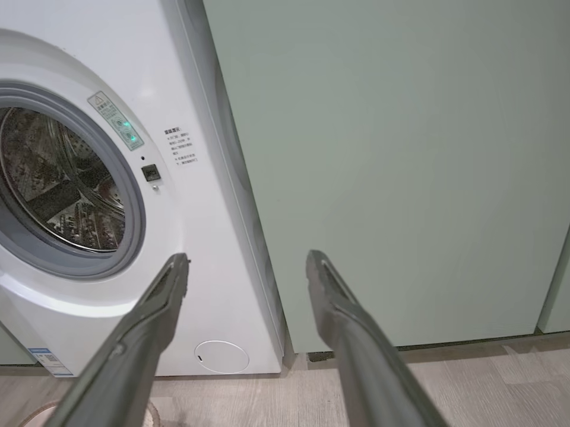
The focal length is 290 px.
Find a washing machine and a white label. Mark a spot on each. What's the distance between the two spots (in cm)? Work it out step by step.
Washing machine: at (111, 149), depth ≈ 40.4 cm
White label: at (177, 135), depth ≈ 36.4 cm
Gap in the image plane ≈ 10.2 cm
Depth gap = 40.4 - 36.4 = 4.0 cm
Distance = √(gap in the image plane² + depth gap²) = √(10.2² + 4.0²) = 11.0 cm
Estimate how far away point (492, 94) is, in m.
0.314
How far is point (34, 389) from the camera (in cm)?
75.0
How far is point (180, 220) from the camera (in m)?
0.438
